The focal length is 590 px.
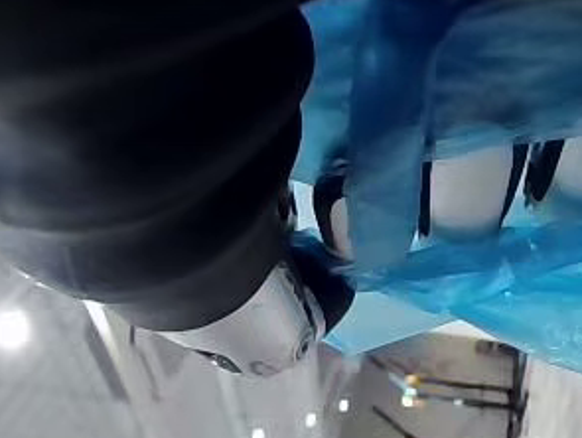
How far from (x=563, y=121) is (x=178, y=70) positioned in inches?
2.21

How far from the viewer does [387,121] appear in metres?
0.081

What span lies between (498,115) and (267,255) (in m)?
0.037

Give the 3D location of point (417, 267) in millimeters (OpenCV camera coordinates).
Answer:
(21, 8, 97)

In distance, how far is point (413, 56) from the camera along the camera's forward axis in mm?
75

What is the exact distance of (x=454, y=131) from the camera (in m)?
0.082

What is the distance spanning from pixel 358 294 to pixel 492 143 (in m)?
0.035

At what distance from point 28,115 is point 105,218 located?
11mm

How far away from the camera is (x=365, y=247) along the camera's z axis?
0.094m

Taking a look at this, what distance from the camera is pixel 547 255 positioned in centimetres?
9.9

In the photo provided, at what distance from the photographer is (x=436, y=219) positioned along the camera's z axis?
0.092m

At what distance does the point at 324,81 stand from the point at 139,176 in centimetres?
3.4

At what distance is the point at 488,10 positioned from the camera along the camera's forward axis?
0.073 m

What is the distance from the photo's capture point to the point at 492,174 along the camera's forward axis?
8.4cm

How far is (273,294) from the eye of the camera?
0.082 meters

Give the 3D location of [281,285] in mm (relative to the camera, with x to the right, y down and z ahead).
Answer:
(-1, 9, 83)

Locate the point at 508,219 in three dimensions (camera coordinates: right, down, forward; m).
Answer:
(0.036, 0.000, 0.097)
